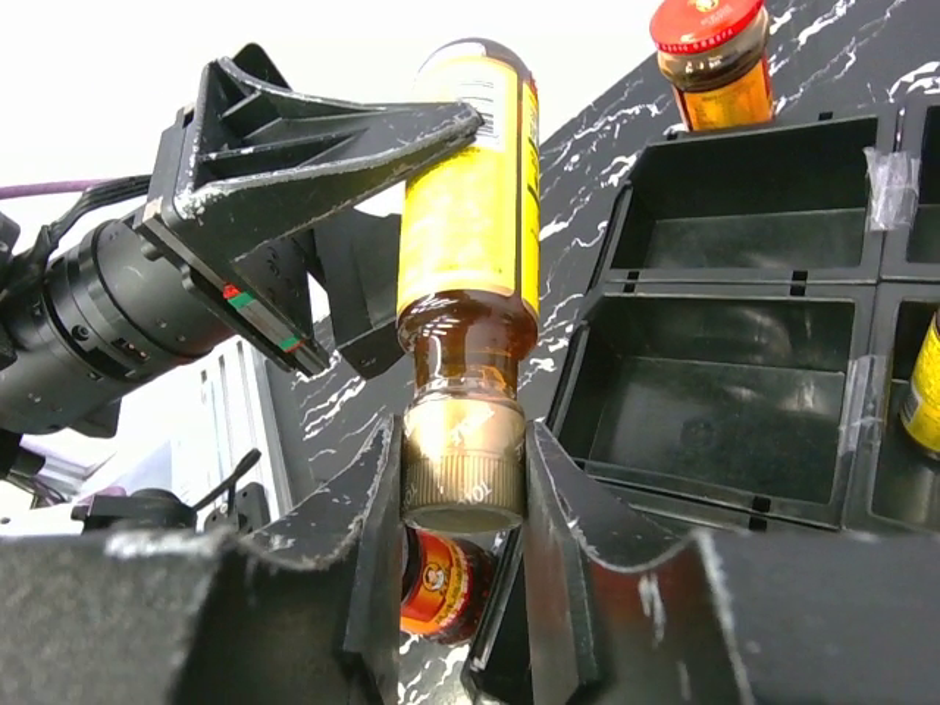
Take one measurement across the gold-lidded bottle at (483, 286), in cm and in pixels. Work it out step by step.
Real size ~ 3.7 cm
Endpoints: (399, 285), (538, 287)
Size in pixels = sqrt((538 - 399)**2 + (287 - 285)**2) = 139 px
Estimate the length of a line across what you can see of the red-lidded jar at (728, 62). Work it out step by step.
Real size ~ 6.4 cm
Endpoints: (660, 66), (767, 60)
Size in pixels = sqrt((767 - 660)**2 + (66 - 60)**2) = 107 px
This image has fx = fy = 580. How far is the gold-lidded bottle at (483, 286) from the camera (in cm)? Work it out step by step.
Depth = focal length * real size / size in pixels = 580 * 3.7 / 139 = 15.4 cm
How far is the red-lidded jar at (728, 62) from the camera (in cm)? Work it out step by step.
Depth = focal length * real size / size in pixels = 580 * 6.4 / 107 = 34.7 cm
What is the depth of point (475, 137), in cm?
15.7
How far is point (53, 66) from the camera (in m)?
0.448
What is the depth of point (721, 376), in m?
0.366
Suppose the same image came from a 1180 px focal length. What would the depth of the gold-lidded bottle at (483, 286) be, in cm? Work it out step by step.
Depth = focal length * real size / size in pixels = 1180 * 3.7 / 139 = 31.4 cm
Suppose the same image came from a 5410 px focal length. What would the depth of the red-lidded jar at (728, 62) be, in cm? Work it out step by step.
Depth = focal length * real size / size in pixels = 5410 * 6.4 / 107 = 323.6 cm
